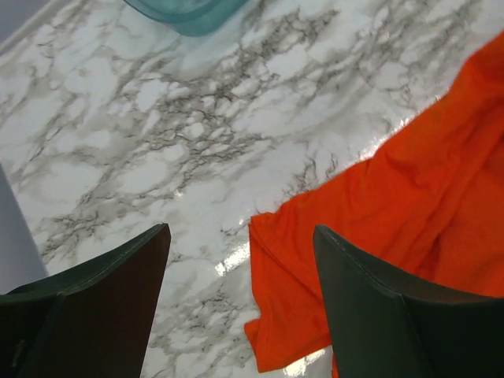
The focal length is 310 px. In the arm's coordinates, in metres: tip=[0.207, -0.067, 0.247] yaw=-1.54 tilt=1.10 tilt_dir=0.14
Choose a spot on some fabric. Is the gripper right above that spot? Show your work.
Fabric: at (420, 205)
Spot straight below the gripper: (288, 247)
Error right in the picture ≈ 0.146 m
Error up in the picture ≈ 0.043 m
Picture right, in the arm's axes = (cos(yaw), sin(yaw)) = (cos(-1.54), sin(-1.54)) = (0.031, -1.000)
Picture up, in the arm's axes = (-sin(yaw), cos(yaw)) = (1.000, 0.031)
Move = error right × picture right + error up × picture up = 0.146 × (0.031, -1.000) + 0.043 × (1.000, 0.031) = (0.048, -0.145) m
Goal = tip + move = (0.207, -0.067) + (0.048, -0.145) = (0.255, -0.212) m
Length of the move = √(0.048² + (-0.145)²) = 0.153 m
Lined up (within 0.02 m)? 0.153 ≥ 0.02, so no
